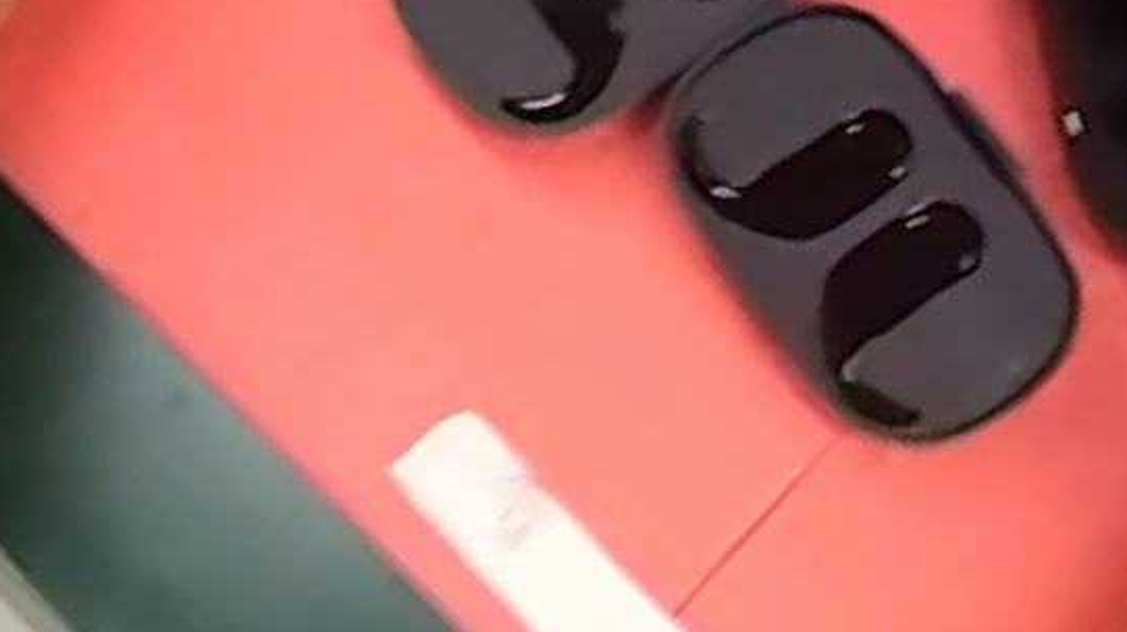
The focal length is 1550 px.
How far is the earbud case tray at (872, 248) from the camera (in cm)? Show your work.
Edge pixels: (746, 35), (1001, 414)
Actual size ≈ 9.0 cm
Size in pixels = sqrt((1001 - 746)^2 + (414 - 35)^2) = 457 px
Depth = focal length * actual size / size in pixels = 1550 * 9.0 / 457 = 30.5 cm
